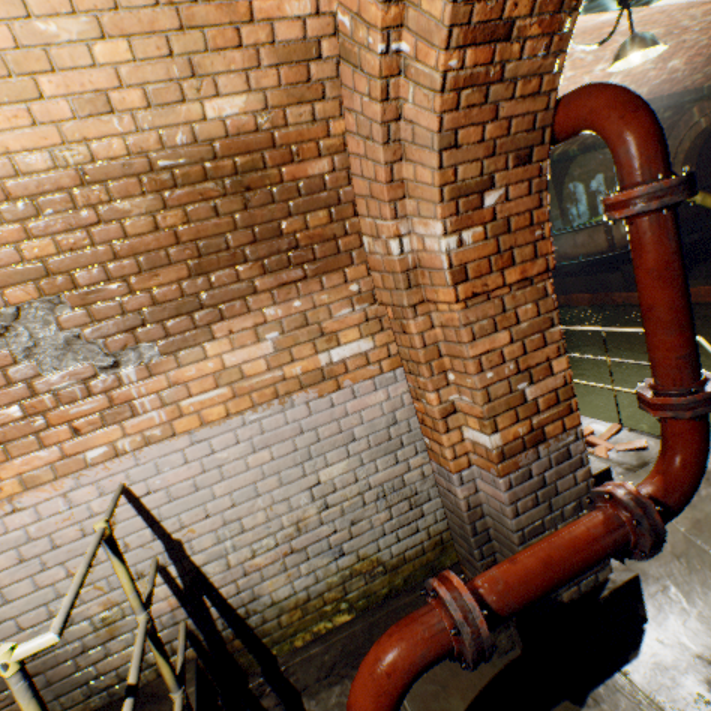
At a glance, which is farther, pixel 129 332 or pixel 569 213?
pixel 569 213

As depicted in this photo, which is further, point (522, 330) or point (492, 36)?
point (522, 330)

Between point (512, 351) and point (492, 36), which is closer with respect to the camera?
point (492, 36)

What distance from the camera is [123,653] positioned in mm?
2901

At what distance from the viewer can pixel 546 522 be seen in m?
2.91

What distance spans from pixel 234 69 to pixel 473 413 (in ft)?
7.13

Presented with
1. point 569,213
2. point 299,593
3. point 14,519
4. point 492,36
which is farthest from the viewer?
point 569,213

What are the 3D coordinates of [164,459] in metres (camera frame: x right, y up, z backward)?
(-1.10, -0.61, -2.86)

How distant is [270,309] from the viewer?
2.93 metres

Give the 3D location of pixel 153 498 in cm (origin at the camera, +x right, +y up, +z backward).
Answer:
(-117, -84, -287)

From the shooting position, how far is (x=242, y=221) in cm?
273

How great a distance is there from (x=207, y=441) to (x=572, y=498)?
2.30 metres

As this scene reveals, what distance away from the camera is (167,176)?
2.49 metres

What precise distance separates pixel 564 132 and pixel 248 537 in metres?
2.96

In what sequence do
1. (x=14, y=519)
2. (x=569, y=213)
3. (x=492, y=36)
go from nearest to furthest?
(x=492, y=36), (x=14, y=519), (x=569, y=213)

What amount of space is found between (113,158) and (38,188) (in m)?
0.35

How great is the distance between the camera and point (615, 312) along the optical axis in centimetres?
1750

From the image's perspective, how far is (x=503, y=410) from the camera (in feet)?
9.01

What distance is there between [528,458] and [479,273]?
1157mm

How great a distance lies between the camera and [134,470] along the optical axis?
111 inches

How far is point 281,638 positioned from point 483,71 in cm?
348

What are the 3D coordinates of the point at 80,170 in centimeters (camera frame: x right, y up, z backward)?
(-127, 86, -234)

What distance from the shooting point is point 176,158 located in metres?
2.46
